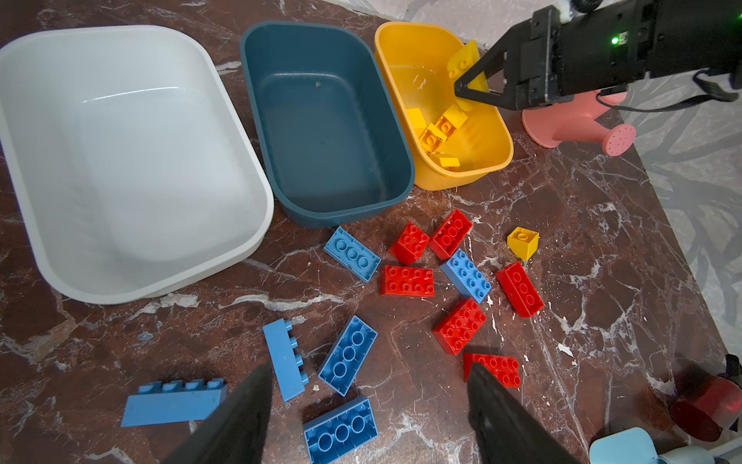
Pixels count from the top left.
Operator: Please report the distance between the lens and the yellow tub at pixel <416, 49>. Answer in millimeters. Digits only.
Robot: 430
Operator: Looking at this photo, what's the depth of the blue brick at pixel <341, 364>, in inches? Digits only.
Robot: 10.3
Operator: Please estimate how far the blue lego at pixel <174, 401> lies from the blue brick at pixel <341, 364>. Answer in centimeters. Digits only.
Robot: 13.8
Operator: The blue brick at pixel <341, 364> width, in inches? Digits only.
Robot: 1.3
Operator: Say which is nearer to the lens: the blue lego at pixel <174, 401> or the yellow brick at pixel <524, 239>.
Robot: blue lego
